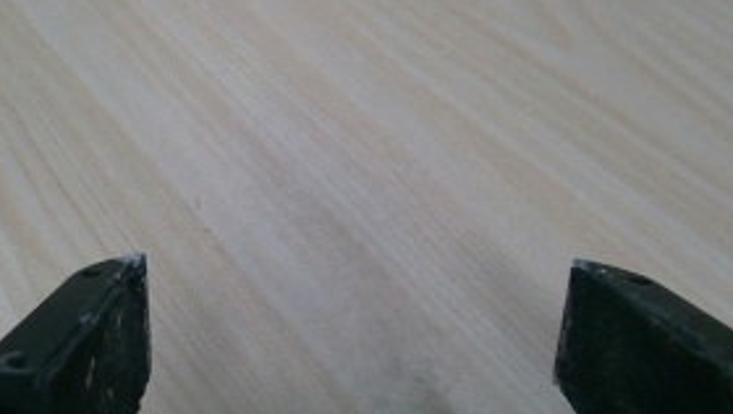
<question>How far is the point at (268, 176) to the point at (629, 357)?
[A] 19.9 cm
[B] 10.1 cm</question>
<answer>B</answer>
<question>At what distance from the camera does the point at (428, 24) appear?
[A] 19.6 cm
[B] 9.1 cm</question>
<answer>A</answer>
<question>Give an estimate of the distance between the point at (428, 24) and the point at (632, 43).
[A] 15.2 cm
[B] 7.0 cm
[C] 3.2 cm
[D] 1.5 cm</question>
<answer>B</answer>
<question>What's the straight distance from the point at (558, 263) over to the point at (642, 268)?
[A] 3.8 cm
[B] 2.3 cm</question>
<answer>B</answer>
<question>What's the depth of the point at (642, 268) in this frame?
[A] 16.1 cm
[B] 9.3 cm</question>
<answer>A</answer>
<question>How much farther from the camera is the point at (509, 37) than the point at (629, 357)?
[A] 16.5 cm
[B] 11.6 cm</question>
<answer>B</answer>
<question>Which has the larger distance to the camera, the point at (558, 263) or the point at (632, 43)?
[A] the point at (558, 263)
[B] the point at (632, 43)</question>
<answer>B</answer>
<question>please estimate depth for the point at (268, 176)
[A] 4.2 cm
[B] 8.1 cm
[C] 15.6 cm
[D] 30.1 cm</question>
<answer>C</answer>
